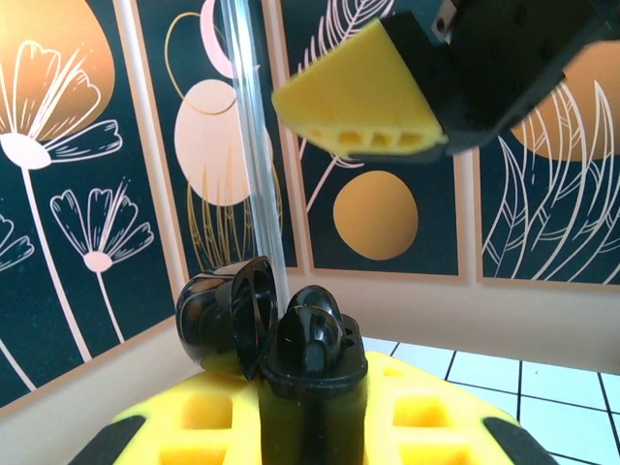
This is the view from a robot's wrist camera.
closest to lens, the spot at pixel (541, 66) or the black case located at (310, 387) = The black case located at (310, 387).
the spot at pixel (253, 308) to the spot at pixel (116, 433) depth separation = 21 millimeters.
farther from lens, the spot at pixel (602, 217) or the spot at pixel (161, 410) = The spot at pixel (602, 217).
the spot at pixel (116, 433) to the black case located at (310, 387) dist = 30 millimeters.
